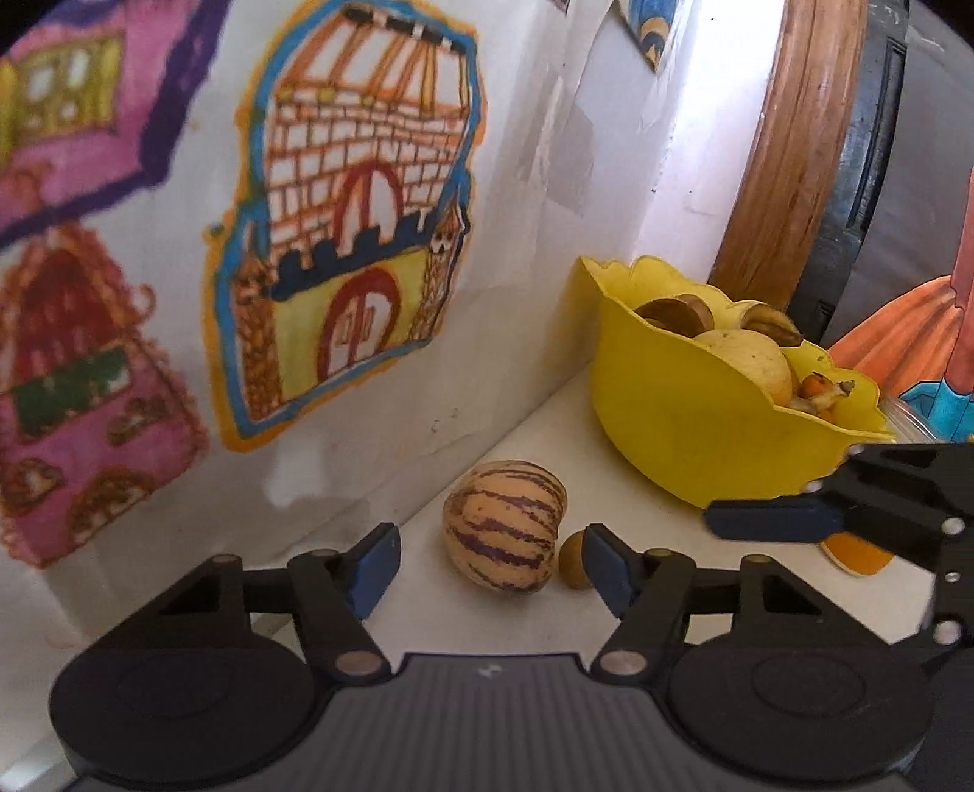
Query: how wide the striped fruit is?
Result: I'd say 4.2 centimetres.
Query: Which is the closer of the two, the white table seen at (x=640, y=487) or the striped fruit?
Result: The striped fruit, I think.
